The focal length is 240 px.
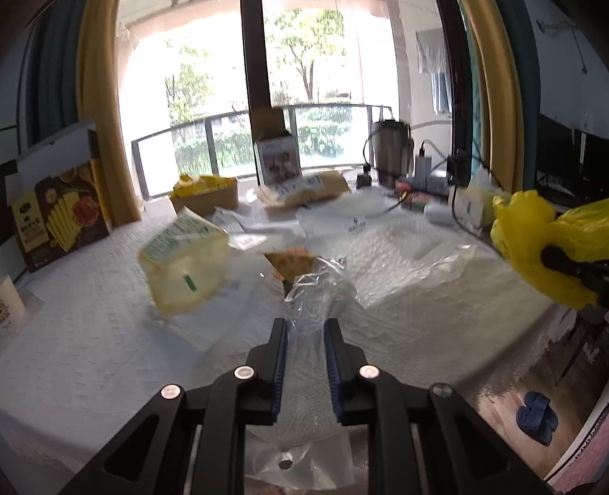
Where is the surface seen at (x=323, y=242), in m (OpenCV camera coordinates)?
(0.026, -0.006, 0.328)

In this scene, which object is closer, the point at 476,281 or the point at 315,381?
the point at 315,381

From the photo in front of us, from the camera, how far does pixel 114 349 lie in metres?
0.172

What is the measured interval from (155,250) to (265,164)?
0.361 metres

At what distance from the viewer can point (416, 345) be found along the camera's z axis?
0.164 m

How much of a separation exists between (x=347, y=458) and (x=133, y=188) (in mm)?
773

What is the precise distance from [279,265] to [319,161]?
2.270 meters

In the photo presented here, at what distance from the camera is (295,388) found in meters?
0.145

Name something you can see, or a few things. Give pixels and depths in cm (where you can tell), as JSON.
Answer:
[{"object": "crumpled clear plastic bag", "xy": [311, 294]}, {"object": "white tablecloth", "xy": [90, 348]}, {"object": "green label", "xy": [190, 282], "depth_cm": 21.0}, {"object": "cracker box", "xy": [57, 219]}, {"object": "brown snack wrapper", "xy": [290, 260], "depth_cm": 20.0}]

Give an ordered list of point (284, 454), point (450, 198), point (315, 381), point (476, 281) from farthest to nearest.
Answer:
point (450, 198) > point (476, 281) > point (315, 381) > point (284, 454)

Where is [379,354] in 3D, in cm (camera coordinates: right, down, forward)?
(5.7, 7.9, 16.2)

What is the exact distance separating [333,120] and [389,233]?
2165mm

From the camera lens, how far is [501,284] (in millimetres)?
203

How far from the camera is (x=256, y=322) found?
206mm

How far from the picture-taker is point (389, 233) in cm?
33.2

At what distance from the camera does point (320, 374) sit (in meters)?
0.153

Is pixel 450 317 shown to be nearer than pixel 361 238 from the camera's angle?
Yes

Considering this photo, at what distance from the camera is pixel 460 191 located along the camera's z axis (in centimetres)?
34.7
